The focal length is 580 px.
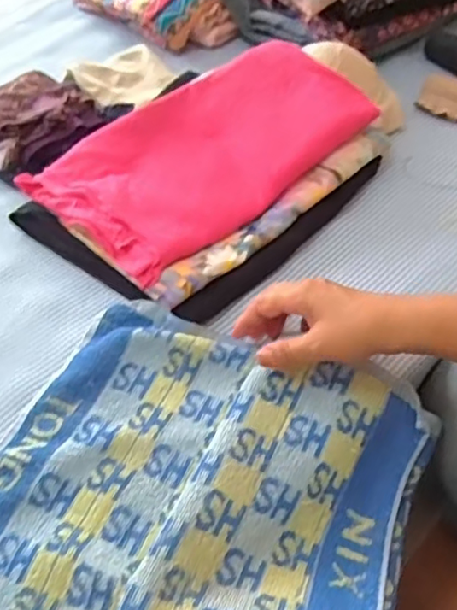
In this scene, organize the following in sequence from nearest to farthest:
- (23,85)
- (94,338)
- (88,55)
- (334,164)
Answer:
(94,338) → (334,164) → (23,85) → (88,55)

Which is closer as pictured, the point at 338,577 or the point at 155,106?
the point at 338,577

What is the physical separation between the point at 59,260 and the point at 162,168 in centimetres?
13.8

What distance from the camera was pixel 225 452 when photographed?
42.5 cm

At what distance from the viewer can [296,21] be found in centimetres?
76.2

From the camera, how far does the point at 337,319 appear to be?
419 mm

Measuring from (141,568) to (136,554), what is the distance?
0.029 meters

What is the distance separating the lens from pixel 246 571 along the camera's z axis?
390 millimetres

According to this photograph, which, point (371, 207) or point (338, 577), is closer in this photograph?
point (338, 577)

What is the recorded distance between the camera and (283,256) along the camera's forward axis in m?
0.580

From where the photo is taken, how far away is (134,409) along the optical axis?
477 millimetres

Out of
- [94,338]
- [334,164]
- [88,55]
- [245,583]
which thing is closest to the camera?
[245,583]

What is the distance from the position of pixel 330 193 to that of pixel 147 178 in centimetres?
18.4

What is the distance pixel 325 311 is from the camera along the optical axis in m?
0.424

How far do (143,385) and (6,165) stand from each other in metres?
0.317

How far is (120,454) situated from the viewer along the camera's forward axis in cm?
45.2

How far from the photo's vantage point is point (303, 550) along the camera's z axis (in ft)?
1.347

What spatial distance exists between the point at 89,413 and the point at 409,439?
269 millimetres

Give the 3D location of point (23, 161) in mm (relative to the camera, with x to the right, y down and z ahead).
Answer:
(-219, -150, 665)

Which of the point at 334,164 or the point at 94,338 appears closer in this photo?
the point at 94,338

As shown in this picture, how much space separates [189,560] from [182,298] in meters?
0.228

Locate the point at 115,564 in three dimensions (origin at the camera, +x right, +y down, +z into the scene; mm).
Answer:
(-79, 182, 388)

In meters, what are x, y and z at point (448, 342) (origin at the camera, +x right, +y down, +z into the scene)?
(0.154, 0.027, 0.396)
